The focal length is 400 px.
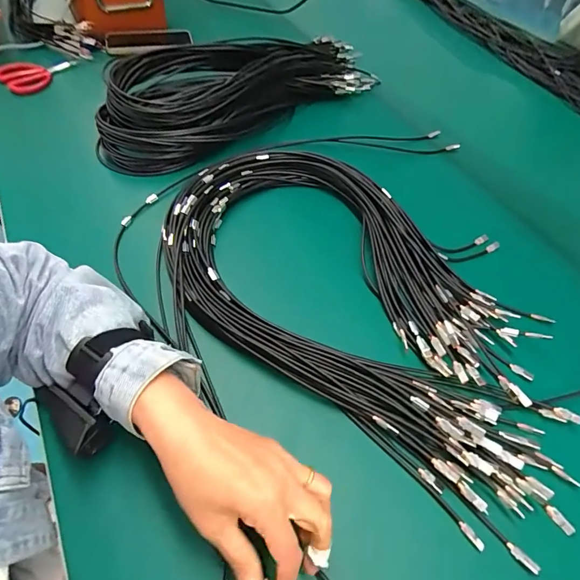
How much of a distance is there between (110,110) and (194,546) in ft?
1.885

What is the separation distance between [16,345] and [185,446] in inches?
7.17

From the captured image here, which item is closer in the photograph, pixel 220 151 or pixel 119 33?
pixel 220 151

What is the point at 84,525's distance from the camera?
1.018 feet

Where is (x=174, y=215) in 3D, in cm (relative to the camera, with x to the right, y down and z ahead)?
(-14.1, -9.0, 48.2)

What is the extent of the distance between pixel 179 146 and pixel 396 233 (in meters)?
0.329

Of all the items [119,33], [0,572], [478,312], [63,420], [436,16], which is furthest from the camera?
[436,16]

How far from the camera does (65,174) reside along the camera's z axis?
0.821 m

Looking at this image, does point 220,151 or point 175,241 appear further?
point 220,151

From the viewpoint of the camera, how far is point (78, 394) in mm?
318

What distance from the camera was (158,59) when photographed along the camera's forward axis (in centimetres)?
67.3

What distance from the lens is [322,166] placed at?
1.812 ft

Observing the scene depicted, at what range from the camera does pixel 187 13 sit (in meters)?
1.008

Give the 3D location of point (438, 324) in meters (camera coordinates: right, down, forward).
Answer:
(0.159, 0.037, 0.423)

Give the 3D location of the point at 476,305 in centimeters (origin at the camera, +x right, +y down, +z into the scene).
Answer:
(20.9, 1.7, 44.4)

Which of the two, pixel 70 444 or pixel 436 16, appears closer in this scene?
pixel 70 444

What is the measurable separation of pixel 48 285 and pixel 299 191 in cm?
35.1

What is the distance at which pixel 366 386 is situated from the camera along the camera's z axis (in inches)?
14.60

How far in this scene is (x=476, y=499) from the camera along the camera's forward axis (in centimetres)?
32.4

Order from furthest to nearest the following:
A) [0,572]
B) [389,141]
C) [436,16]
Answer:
[436,16]
[389,141]
[0,572]

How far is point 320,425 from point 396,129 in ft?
1.671

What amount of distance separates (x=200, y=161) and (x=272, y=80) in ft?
0.695

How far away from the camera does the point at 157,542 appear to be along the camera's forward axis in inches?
12.34
